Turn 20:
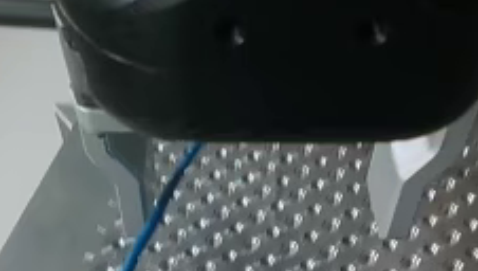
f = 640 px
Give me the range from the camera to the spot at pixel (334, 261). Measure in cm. 32.4 cm or so.
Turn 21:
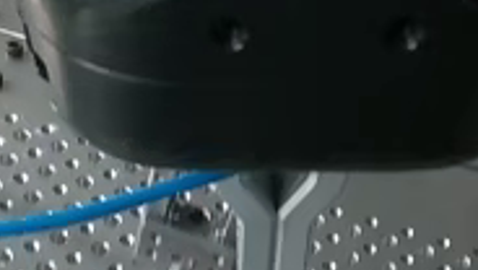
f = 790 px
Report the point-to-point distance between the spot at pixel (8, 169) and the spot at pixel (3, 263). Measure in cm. Estimated: 5.6 cm.
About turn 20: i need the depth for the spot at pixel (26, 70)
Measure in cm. It's 172.5 cm away.
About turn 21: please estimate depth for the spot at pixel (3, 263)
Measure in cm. It's 35.0 cm away.
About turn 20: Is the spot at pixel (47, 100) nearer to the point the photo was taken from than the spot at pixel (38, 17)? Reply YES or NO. NO
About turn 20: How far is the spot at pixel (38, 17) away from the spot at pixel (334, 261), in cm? Straight line: 40.6 cm.
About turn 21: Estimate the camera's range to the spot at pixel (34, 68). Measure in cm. It's about 45.1 cm away.
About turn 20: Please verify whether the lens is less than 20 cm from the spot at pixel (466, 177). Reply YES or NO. NO
